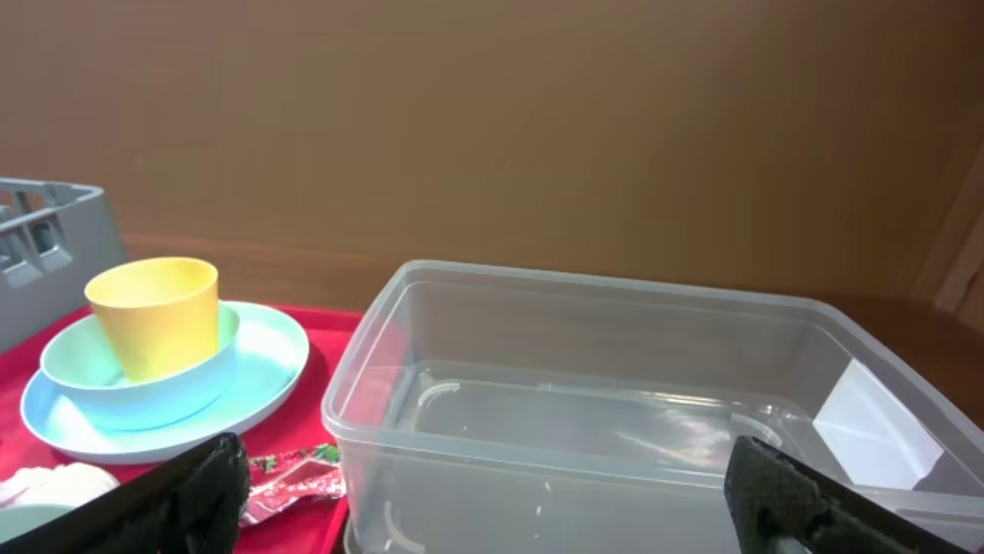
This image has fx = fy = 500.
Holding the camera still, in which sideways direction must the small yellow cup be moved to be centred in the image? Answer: right
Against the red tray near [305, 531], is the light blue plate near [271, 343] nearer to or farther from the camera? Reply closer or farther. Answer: farther
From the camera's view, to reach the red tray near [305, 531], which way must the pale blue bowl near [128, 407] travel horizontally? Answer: right
